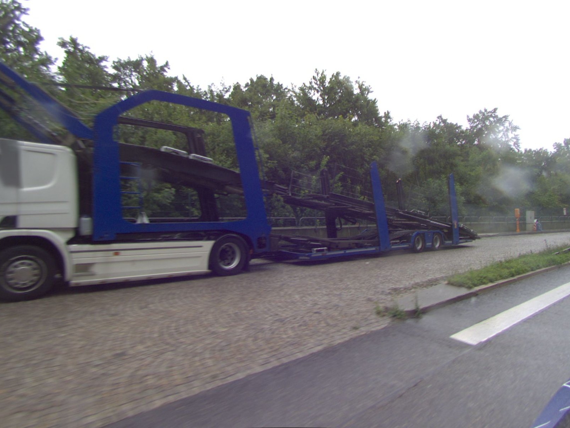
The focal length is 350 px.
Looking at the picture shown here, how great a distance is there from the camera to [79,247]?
6421mm

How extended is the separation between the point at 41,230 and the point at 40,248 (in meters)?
0.30

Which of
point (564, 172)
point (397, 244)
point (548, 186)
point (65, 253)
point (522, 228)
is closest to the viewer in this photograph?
point (65, 253)

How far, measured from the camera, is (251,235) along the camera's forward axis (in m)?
8.69

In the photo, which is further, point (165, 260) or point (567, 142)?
point (567, 142)

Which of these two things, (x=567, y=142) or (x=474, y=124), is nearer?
(x=474, y=124)

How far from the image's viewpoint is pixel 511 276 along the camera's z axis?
7.40 metres

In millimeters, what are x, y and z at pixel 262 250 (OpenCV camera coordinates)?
(-558, 876, 8938)

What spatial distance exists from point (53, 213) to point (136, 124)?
3.95m

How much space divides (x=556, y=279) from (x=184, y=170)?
858cm

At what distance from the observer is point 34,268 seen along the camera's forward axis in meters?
6.01

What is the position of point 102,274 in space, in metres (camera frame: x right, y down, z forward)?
(-3.39, 1.07, 6.63)

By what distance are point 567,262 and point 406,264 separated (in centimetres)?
436

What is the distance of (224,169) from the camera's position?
8.39m

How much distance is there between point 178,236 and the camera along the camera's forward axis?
925 centimetres

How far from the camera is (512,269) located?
7.63 metres

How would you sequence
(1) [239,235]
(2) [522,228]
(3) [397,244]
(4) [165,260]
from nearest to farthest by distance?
(4) [165,260] → (1) [239,235] → (3) [397,244] → (2) [522,228]

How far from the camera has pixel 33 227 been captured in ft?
19.9

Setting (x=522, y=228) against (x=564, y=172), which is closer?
(x=522, y=228)

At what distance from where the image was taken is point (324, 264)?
10246 mm

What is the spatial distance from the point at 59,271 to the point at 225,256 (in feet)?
11.1

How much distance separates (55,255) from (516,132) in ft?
186

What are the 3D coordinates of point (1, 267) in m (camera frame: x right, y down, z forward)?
(-4.50, 0.82, 5.69)
